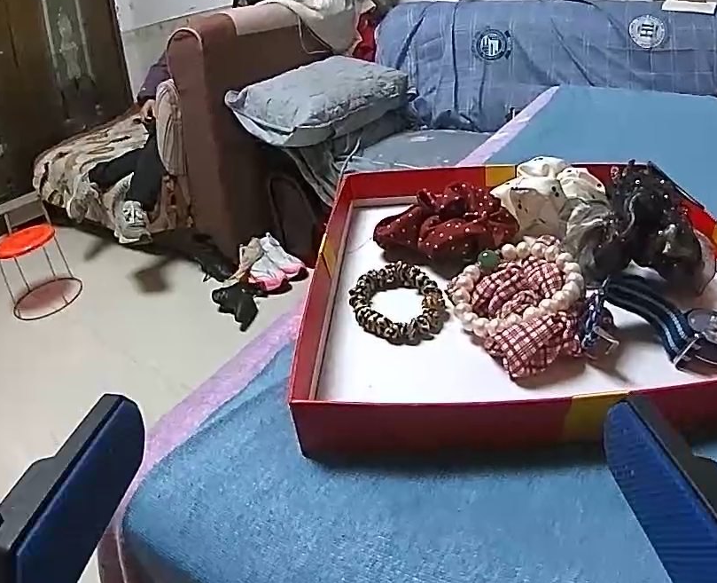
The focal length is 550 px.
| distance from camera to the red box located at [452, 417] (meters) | 0.209 |
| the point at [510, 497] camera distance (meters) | 0.197 |
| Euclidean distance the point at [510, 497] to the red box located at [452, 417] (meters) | 0.040 |
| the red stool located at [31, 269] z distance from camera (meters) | 2.273 |
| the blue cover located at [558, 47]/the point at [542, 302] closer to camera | point at [542, 302] |
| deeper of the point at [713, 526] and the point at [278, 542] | point at [278, 542] |
